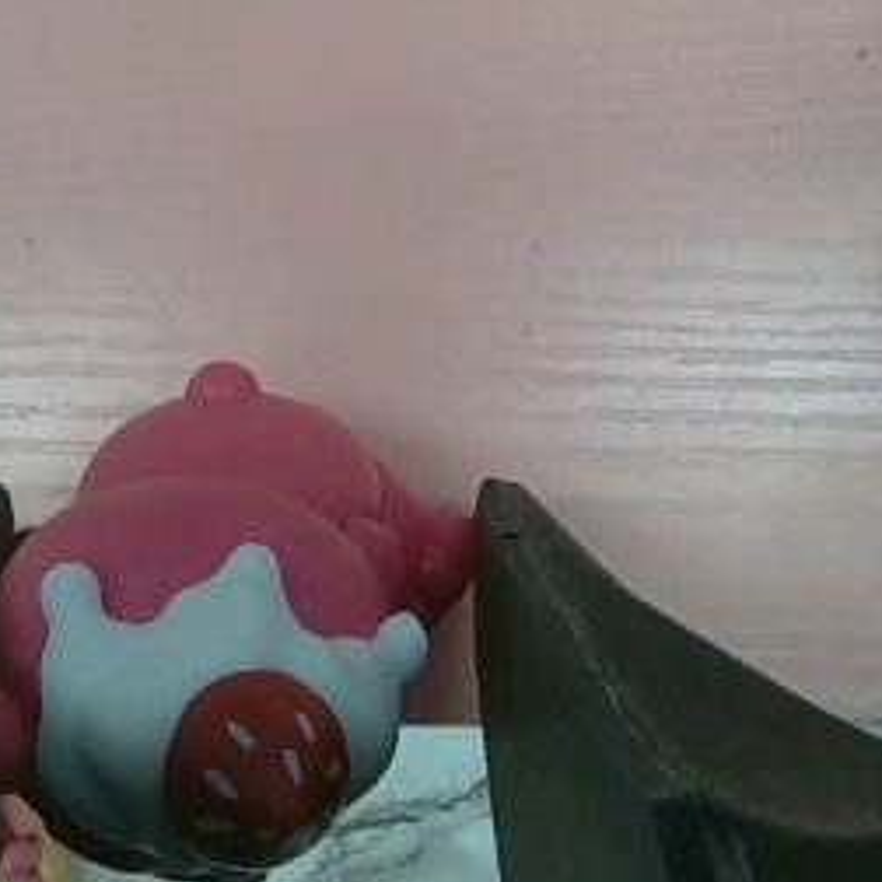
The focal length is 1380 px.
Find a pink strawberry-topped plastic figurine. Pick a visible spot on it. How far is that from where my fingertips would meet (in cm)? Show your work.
Where the fingertips would meet: at (247, 511), depth ≈ 14.9 cm
Pink strawberry-topped plastic figurine: at (204, 652), depth ≈ 10.7 cm
Forward = object depth - fingertip depth = 10.7 - 14.9 = -4.2 cm
Right of the fingertips ≈ -0.2 cm
Down from the fingertips ≈ 0.6 cm
Total distance = √(forward² + right² + down²) = √((-4.2)² + (-0.2)² + 0.6²) = 4.2 cm
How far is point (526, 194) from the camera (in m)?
0.16
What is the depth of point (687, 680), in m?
0.09
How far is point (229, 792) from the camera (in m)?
0.10
